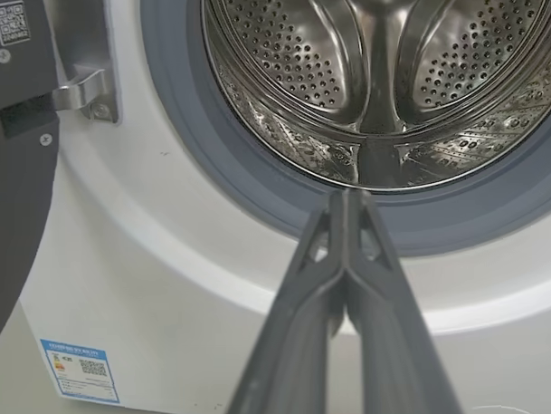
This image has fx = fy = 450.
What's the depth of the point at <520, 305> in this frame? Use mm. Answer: Somewhere near 376 millimeters.
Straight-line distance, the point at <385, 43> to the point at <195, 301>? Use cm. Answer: It comes to 44.1 centimeters.
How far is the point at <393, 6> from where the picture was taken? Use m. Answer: It's 0.596 meters away.
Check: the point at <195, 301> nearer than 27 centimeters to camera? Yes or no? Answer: No.
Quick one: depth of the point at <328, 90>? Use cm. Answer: The camera is 69.8 centimeters from the point at <328, 90>.
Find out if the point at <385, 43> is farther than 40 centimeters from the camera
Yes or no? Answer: Yes.
